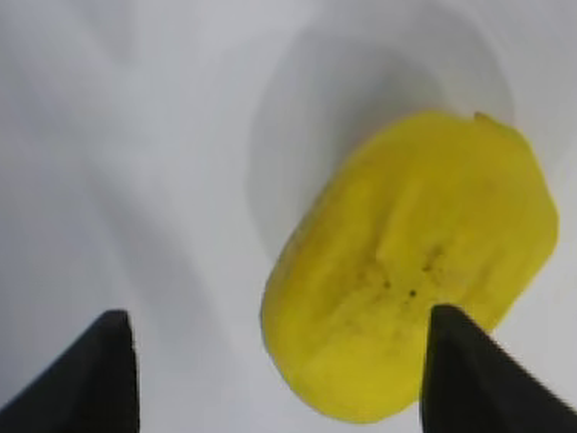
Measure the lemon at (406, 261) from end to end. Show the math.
Physical size ≈ 7.0 cm
Opposite edges: (301, 399), (508, 128)
Size in the image = √((508 − 301)² + (399 − 128)²) = 341 px
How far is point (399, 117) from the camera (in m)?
0.17
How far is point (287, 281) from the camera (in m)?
0.16
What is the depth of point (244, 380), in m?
0.20
